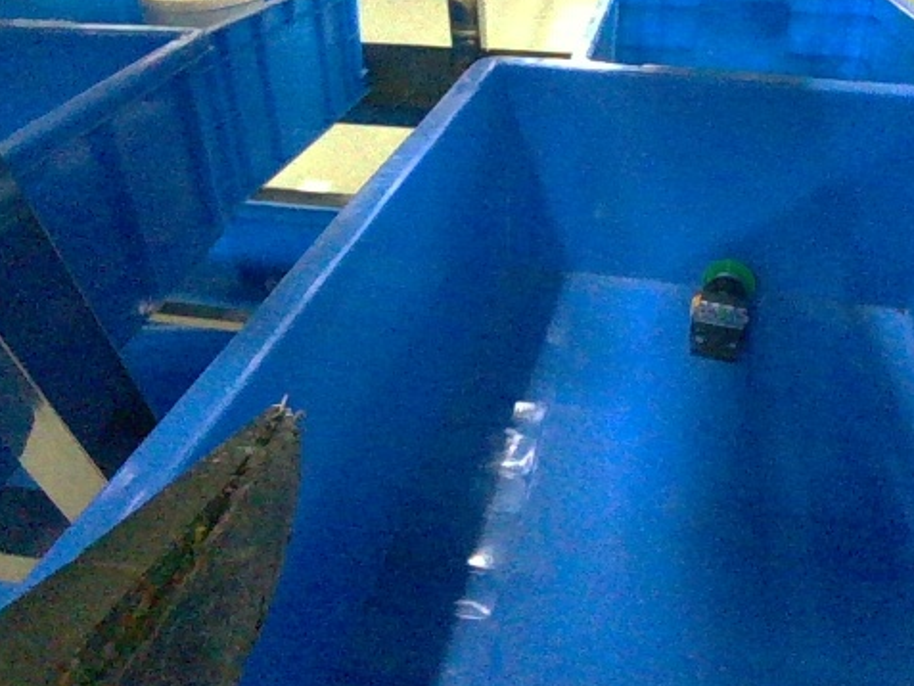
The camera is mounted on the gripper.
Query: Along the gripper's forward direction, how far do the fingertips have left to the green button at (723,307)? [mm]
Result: about 374 millimeters
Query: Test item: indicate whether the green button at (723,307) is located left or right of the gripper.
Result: right
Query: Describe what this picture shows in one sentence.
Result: A dark, pointed gripper finger reaches in from the lower left over a blue plastic bin that holds a small dark device with a round green top, with more blue bins nearby.
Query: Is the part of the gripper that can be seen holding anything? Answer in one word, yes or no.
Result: No
